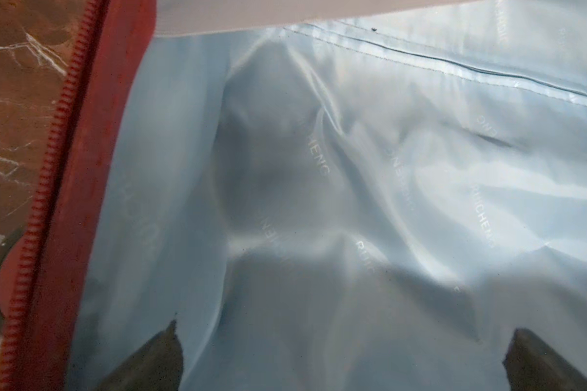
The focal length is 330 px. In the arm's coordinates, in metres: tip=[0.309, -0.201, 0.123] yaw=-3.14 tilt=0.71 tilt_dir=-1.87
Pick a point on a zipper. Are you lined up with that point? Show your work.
Zipper: at (40, 221)
Where the gripper would land if lowered vertically: (300, 289)
Error right in the image ≈ -0.077 m
Error up in the image ≈ 0.033 m
Image right, in the arm's axes = (cos(yaw), sin(yaw)) = (cos(-3.14), sin(-3.14)) = (-1.000, -0.002)
Image up, in the arm's axes = (-sin(yaw), cos(yaw)) = (0.002, -1.000)
Move = error right * image right + error up * image up = -0.077 * (-1.000, -0.002) + 0.033 * (0.002, -1.000) = (0.077, -0.033) m
Target = tip + move = (0.309, -0.201) + (0.077, -0.033) = (0.386, -0.234) m
Distance to move = sqrt(0.077^2 + (-0.033)^2) = 0.084 m
Lined up (within 0.02 m)? 0.084 >= 0.02, so no
